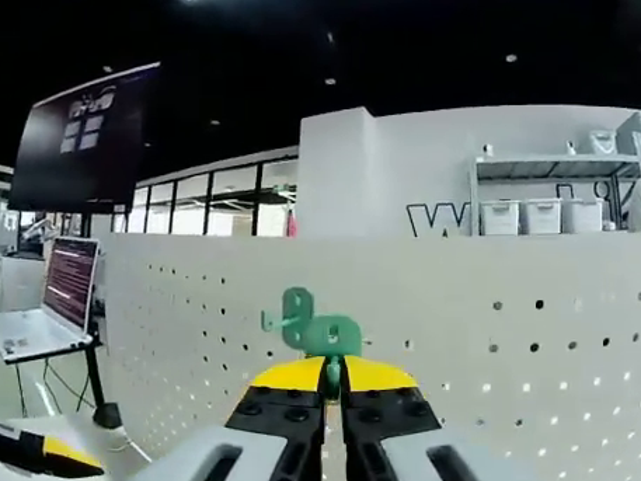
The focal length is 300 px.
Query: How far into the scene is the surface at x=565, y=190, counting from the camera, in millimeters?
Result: 1892 millimeters
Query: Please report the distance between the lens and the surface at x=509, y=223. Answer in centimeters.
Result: 172.3 centimeters
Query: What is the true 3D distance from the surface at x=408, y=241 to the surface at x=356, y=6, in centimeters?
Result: 232.2 centimeters
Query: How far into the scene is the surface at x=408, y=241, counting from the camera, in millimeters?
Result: 171 millimeters
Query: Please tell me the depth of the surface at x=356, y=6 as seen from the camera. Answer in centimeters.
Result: 169.5 centimeters
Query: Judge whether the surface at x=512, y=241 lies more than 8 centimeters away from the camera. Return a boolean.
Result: true
